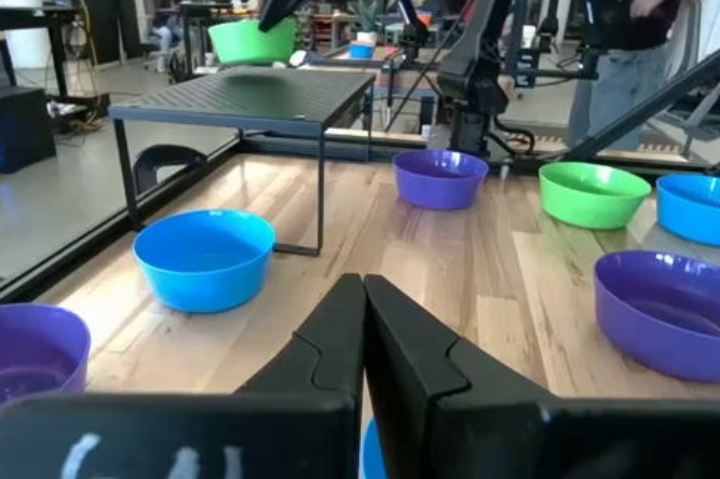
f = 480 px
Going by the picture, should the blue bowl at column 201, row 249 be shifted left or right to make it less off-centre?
Right.
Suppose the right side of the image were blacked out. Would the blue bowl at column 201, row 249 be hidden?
No.
